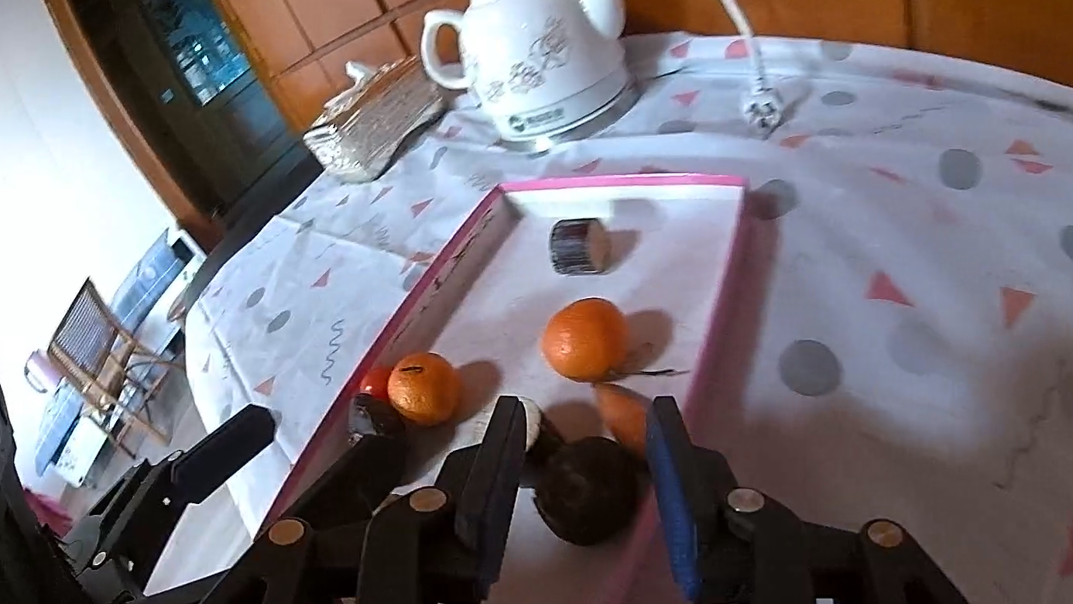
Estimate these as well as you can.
Set the gripper width for the orange at (584, 344): how wide is it? (in cm) Return JSON. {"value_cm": 4.0}
I'd like the distance from the camera to the orange at (584, 344). (in cm) Return JSON. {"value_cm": 21.0}
